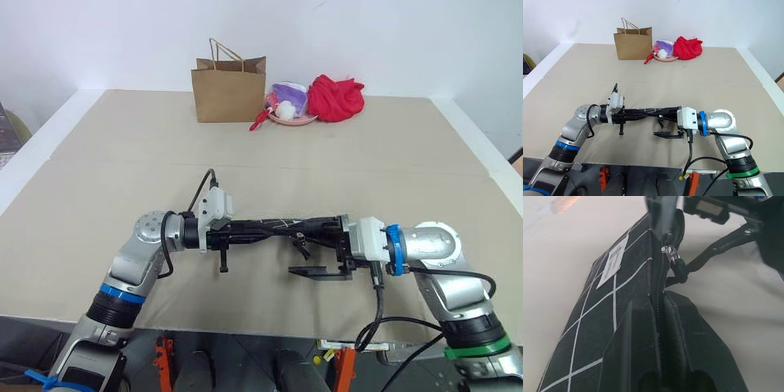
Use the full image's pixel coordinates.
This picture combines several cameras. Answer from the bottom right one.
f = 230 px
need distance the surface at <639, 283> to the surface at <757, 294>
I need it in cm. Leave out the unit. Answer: 18.9
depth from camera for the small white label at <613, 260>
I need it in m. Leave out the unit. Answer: 0.183
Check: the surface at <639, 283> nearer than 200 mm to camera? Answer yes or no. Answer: yes
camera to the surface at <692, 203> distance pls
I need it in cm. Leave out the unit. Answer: 16.6
